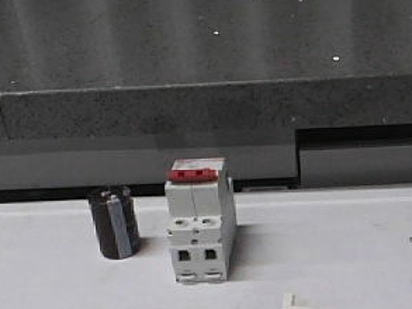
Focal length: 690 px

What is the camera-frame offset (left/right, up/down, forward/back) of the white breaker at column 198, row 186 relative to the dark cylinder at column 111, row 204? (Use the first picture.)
Right by 2.5 inches, then up by 0.4 inches, then back by 1.4 inches.
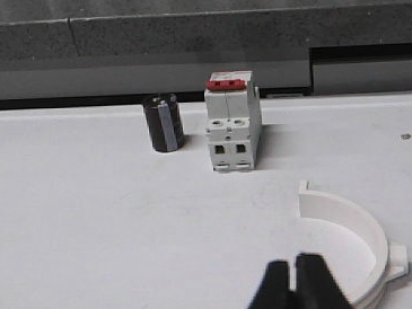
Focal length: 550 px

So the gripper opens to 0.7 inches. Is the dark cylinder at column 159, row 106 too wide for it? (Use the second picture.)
Yes.
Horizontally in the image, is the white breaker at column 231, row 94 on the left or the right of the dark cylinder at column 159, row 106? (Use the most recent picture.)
Right.
